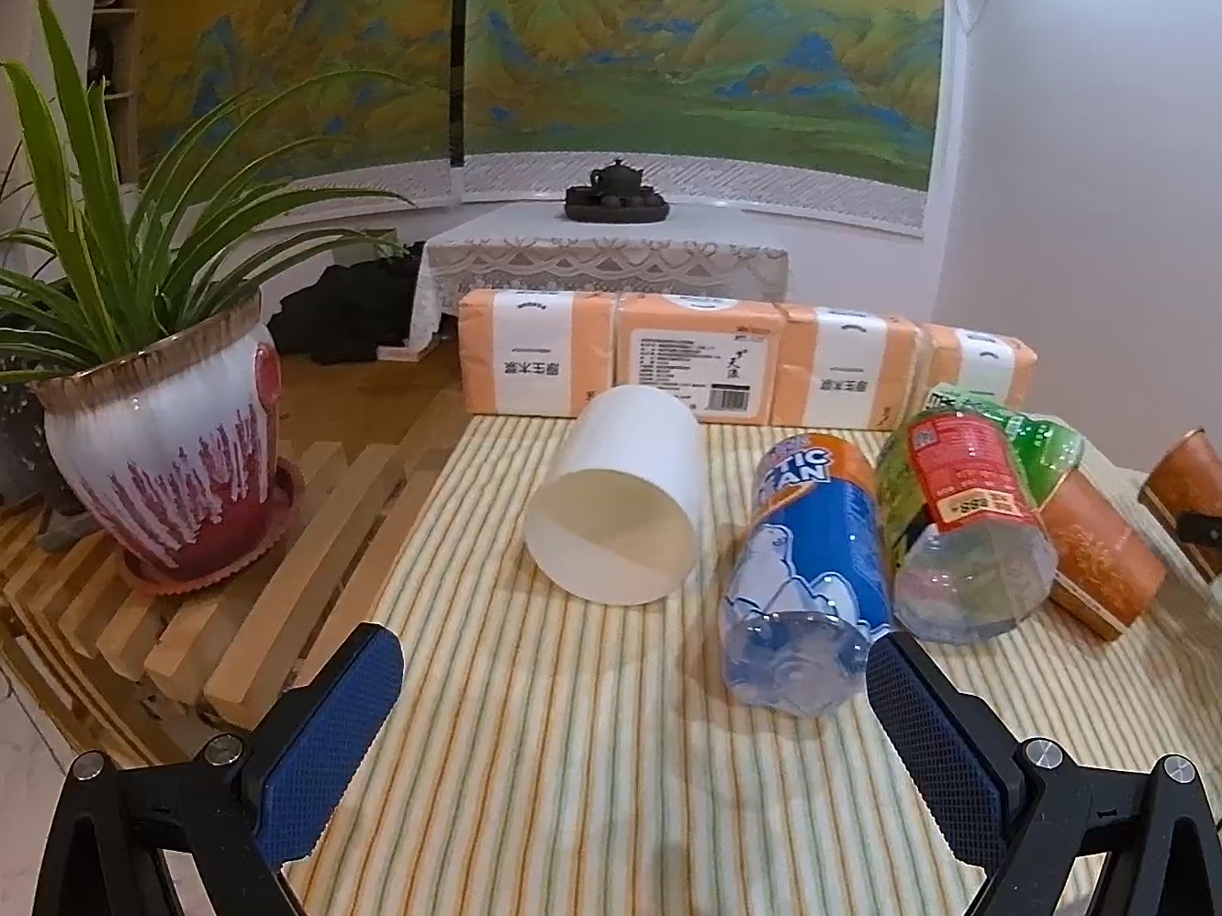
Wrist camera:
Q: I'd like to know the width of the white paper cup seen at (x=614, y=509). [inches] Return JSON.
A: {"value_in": 3}
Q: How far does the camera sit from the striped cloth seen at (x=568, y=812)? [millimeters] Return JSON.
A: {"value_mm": 170}
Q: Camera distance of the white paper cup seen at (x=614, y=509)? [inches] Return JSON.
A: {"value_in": 9}
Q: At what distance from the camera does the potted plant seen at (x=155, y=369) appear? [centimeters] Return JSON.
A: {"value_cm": 19}
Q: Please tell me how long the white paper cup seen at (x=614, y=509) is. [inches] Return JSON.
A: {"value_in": 4}
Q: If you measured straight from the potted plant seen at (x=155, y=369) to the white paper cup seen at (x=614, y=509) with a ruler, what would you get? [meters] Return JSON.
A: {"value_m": 0.23}
